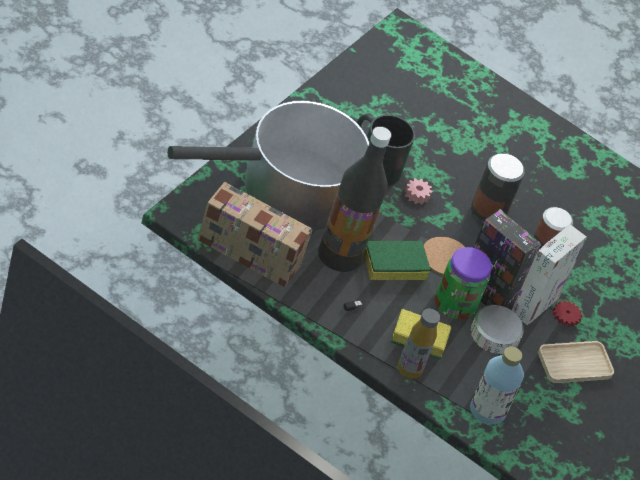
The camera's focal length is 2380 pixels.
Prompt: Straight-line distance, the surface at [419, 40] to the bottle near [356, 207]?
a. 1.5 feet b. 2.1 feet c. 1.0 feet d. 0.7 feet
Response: b.

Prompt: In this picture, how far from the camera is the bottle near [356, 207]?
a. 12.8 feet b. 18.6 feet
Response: a.

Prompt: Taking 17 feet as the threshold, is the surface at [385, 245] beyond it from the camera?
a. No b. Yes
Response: a.

